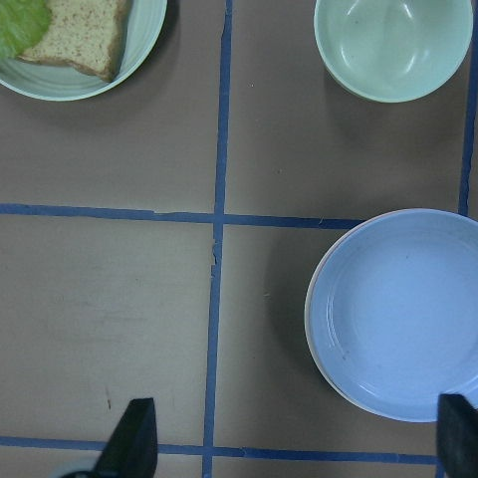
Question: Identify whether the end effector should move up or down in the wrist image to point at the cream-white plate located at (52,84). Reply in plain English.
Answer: Head up to aim at the cream-white plate located at (52,84).

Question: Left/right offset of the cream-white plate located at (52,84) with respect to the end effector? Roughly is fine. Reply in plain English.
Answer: About 21 cm to the left.

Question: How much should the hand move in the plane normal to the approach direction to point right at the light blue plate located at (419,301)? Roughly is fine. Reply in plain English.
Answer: To line the gripper up with the light blue plate located at (419,301) in its own frame, it should move 15 cm to the right and 4 cm down.

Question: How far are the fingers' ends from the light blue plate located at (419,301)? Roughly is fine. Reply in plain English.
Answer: About 34 cm.

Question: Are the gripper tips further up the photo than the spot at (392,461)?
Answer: Yes.

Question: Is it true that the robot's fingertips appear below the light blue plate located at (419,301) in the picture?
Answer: Yes.

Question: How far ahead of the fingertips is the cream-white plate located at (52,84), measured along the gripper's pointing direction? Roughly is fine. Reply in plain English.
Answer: 30 cm or so.

